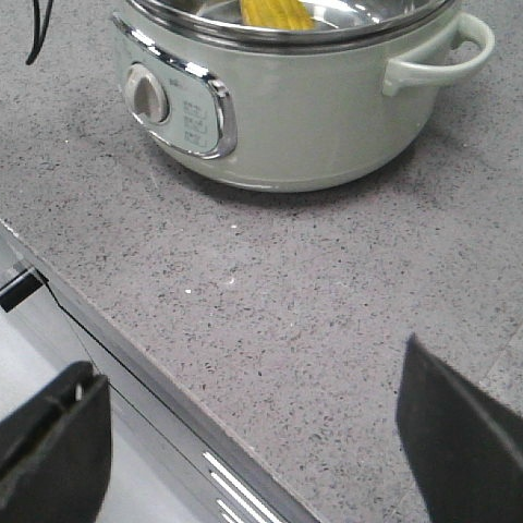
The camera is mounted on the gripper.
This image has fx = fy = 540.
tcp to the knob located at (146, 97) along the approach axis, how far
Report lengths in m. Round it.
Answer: 0.26
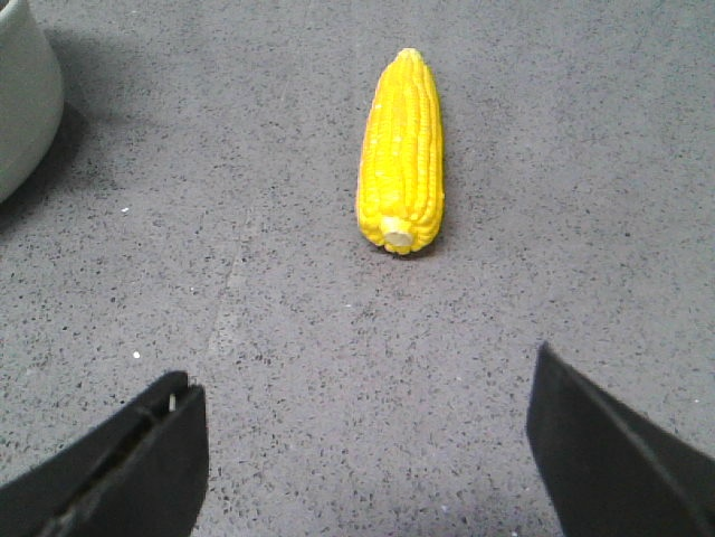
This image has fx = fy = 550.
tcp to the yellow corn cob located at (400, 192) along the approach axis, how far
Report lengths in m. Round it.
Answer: 0.20
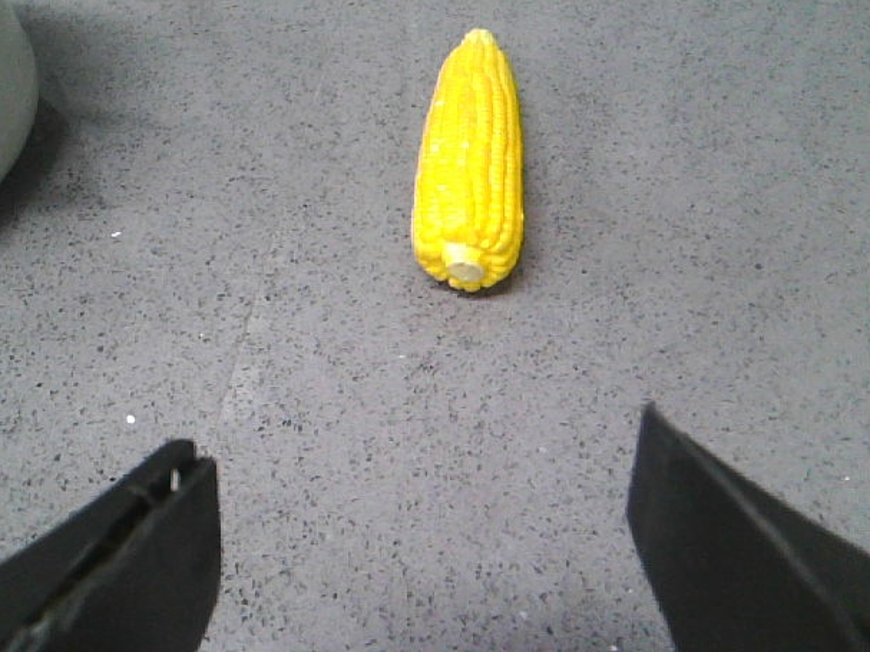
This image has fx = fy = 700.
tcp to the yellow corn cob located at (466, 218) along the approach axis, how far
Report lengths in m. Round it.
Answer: 0.20
